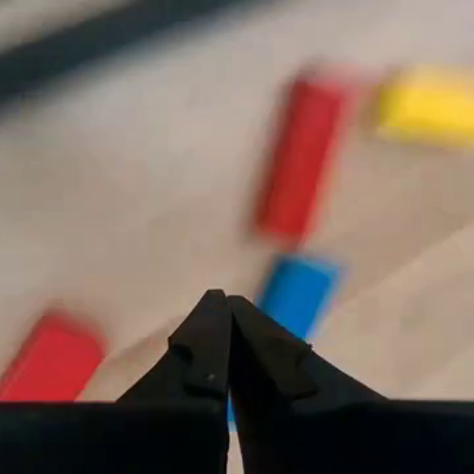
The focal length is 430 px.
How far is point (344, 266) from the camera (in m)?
0.228
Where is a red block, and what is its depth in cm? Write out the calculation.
Position in the image: (50, 370)
Edge pixels: (20, 352), (79, 391)
Size in pixels = √((79 - 20)² + (391 - 352)²) = 71 px
True size ≈ 2.9 cm
Distance from the camera = focal length × true size / size in pixels = 430 × 2.9 / 71 = 17.6 cm
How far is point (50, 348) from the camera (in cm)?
16.8
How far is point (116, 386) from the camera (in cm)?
19.8
